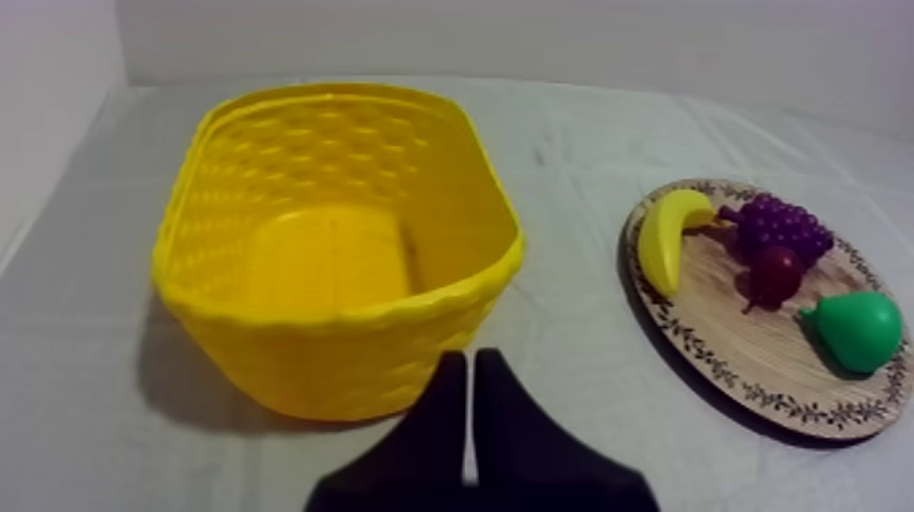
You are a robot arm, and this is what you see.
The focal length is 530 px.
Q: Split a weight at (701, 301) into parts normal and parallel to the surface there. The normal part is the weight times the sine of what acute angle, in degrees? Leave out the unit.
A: 83
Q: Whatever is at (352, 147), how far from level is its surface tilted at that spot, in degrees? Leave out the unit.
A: 84
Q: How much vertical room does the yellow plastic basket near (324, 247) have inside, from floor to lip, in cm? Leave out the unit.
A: 11
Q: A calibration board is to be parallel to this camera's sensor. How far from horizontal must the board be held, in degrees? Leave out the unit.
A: 47
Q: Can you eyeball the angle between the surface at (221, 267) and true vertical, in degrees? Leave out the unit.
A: 13
